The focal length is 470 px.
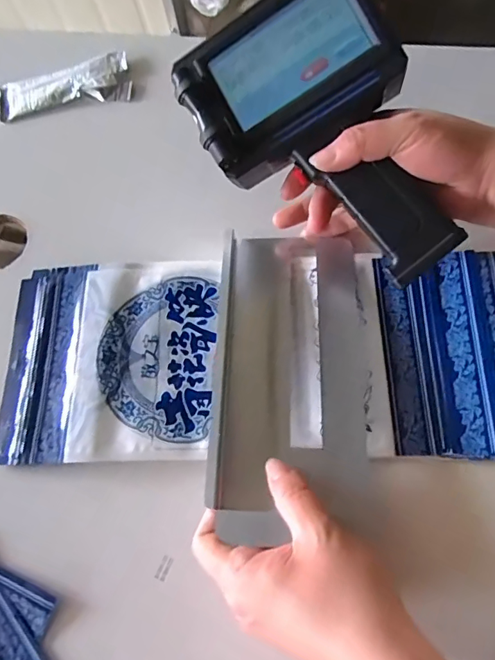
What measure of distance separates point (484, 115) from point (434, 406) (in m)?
0.36

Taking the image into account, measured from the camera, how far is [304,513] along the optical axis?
9.98 inches

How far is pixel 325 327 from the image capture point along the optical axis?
347mm

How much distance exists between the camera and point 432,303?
34.9 cm

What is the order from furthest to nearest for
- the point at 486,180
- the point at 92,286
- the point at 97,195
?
the point at 97,195
the point at 92,286
the point at 486,180

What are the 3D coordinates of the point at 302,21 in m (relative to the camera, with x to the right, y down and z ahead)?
(0.036, -0.201, 0.307)

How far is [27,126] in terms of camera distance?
453 millimetres

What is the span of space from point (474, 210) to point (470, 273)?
52 millimetres

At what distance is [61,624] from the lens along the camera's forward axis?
29.5cm

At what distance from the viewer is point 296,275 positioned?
372 millimetres

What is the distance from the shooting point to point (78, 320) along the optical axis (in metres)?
0.37

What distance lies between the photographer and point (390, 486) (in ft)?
1.01

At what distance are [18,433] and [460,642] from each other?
0.31m

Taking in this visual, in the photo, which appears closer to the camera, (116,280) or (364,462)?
(364,462)

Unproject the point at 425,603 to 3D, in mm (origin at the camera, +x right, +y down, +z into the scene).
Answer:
(106, 164, 277)

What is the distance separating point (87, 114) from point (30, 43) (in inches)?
4.14

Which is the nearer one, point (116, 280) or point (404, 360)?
point (404, 360)

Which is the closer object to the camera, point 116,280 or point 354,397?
point 354,397

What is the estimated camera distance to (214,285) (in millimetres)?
372

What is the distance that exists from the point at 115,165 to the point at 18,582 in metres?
0.35

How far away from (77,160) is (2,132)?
0.261 ft

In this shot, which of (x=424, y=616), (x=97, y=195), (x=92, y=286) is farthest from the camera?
(x=97, y=195)

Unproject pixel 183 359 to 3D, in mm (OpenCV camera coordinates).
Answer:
(-47, 22, 351)
